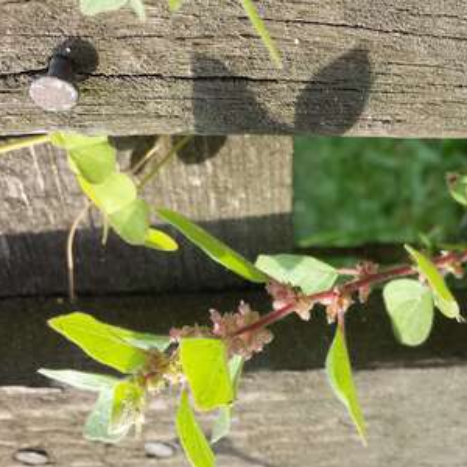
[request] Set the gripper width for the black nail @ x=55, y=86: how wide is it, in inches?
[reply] 0.3
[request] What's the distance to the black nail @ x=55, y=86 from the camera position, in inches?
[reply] 9.7
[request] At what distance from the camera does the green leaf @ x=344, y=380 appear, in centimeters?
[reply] 25.6
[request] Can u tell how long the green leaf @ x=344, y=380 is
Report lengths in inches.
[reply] 0.9
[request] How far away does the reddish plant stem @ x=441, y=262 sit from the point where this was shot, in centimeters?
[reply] 29.7
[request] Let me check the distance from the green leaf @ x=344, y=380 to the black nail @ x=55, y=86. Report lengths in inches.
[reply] 3.1
